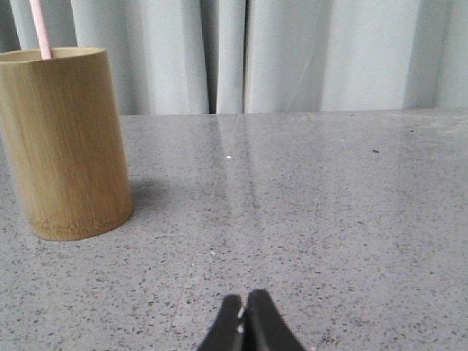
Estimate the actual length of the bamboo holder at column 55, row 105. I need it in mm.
It comes to about 125 millimetres.
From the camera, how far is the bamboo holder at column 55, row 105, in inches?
It's about 11.3 inches away.
